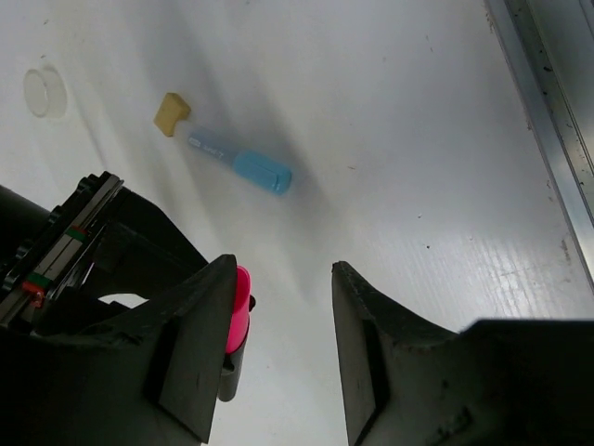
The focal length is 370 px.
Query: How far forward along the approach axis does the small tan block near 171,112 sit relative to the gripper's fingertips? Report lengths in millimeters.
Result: 194
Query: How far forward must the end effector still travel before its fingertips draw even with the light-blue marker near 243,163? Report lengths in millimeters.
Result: 137
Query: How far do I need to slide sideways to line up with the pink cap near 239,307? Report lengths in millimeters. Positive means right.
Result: -19
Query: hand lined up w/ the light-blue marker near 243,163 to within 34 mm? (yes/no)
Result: no
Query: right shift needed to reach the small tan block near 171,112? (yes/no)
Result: no
